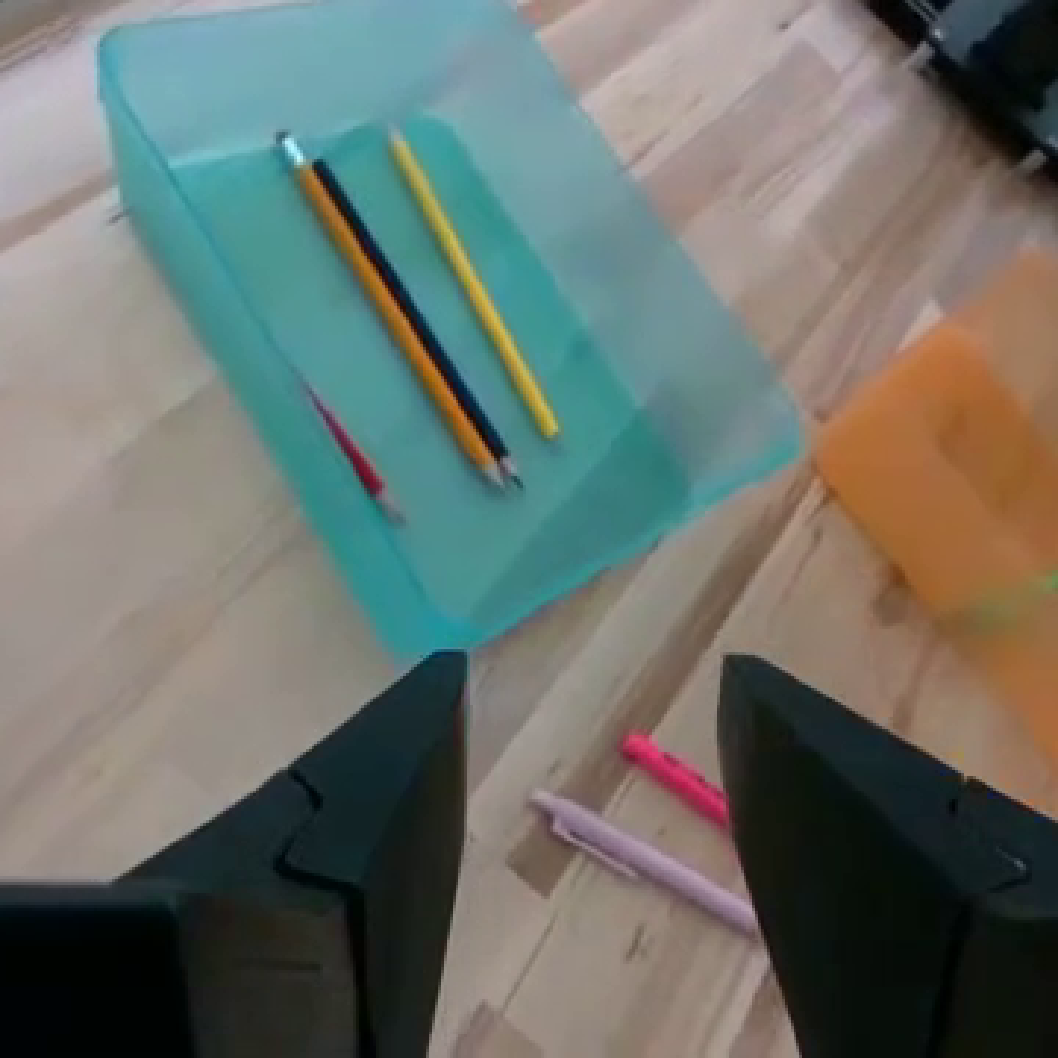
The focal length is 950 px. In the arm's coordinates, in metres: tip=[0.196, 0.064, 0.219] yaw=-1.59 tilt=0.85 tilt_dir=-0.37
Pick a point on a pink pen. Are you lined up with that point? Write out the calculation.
Pink pen: pixel (656, 762)
Where the gripper would land if it went straight down: (289, 884)
Error right in the image ≈ 0.139 m
Error up in the image ≈ 0.051 m
Image right, in the arm's axes = (cos(yaw), sin(yaw)) = (cos(-1.59), sin(-1.59)) = (-0.019, -1.000)
Image up, in the arm's axes = (-sin(yaw), cos(yaw)) = (1.000, -0.019)
Move = error right × image right + error up × image up = 0.139 × (-0.019, -1.000) + 0.051 × (1.000, -0.019) = (0.048, -0.140) m
Goal = tip + move = (0.196, 0.064) + (0.048, -0.140) = (0.244, -0.076) m
Length of the move = √(0.048² + (-0.140)²) = 0.148 m
Lined up (within 0.02 m)? 0.148 ≥ 0.02, so no
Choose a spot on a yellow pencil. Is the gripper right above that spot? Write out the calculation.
Yellow pencil: pixel (395, 142)
Where the gripper would land if it went straight down: (289, 884)
Error right in the image ≈ 0.013 m
Error up in the image ≈ 0.330 m
Image right, in the arm's axes = (cos(yaw), sin(yaw)) = (cos(-1.59), sin(-1.59)) = (-0.019, -1.000)
Image up, in the arm's axes = (-sin(yaw), cos(yaw)) = (1.000, -0.019)
Move = error right × image right + error up × image up = 0.013 × (-0.019, -1.000) + 0.330 × (1.000, -0.019) = (0.330, -0.019) m
Goal = tip + move = (0.196, 0.064) + (0.330, -0.019) = (0.526, 0.045) m
Length of the move = √(0.330² + (-0.019)²) = 0.331 m
Lined up (within 0.02 m)? 0.331 ≥ 0.02, so no
